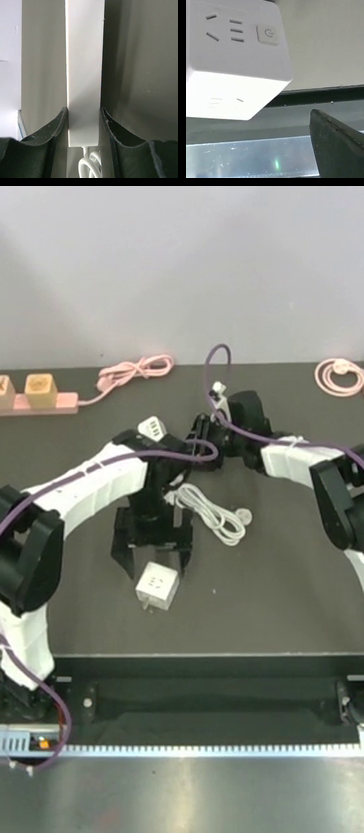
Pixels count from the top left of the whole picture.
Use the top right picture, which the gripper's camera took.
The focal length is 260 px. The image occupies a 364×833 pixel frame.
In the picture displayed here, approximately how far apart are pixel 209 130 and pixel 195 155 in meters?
0.13

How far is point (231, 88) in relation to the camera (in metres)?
0.14

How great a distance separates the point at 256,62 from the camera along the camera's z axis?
5.46 inches

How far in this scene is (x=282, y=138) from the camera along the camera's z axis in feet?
1.42

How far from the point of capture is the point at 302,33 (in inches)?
8.09

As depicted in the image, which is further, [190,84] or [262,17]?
[262,17]

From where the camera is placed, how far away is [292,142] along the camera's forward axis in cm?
46.2

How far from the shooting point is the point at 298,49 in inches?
8.88

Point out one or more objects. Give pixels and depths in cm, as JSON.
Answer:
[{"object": "white cube-shaped socket", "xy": [228, 64], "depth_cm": 13.0}]

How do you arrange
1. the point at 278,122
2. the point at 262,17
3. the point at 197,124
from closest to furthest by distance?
the point at 262,17 → the point at 197,124 → the point at 278,122

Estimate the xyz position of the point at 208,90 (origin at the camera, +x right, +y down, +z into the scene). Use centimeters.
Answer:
(-3.6, 0.1, 13.9)

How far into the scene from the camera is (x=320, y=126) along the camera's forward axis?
0.443ft

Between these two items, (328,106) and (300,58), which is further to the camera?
(328,106)

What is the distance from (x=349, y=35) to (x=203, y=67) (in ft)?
0.45

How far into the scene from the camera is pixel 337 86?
0.31 metres

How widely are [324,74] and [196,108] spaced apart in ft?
0.50

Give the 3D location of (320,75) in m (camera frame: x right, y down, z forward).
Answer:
(0.045, -0.014, 0.275)

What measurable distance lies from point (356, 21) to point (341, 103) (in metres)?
0.16
